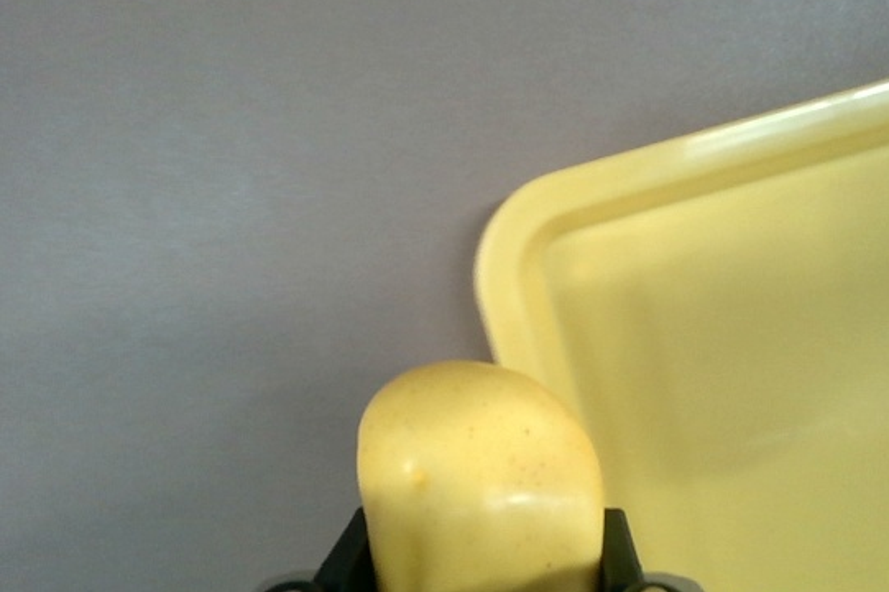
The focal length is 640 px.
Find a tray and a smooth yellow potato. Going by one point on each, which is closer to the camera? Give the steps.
Tray: pixel (786, 311), depth ≈ 26.4 cm
Smooth yellow potato: pixel (480, 481), depth ≈ 11.9 cm
Depths: 11.9 < 26.4
Answer: smooth yellow potato
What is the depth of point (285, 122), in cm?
24.6
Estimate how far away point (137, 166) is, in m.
0.249
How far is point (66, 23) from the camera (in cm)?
23.7
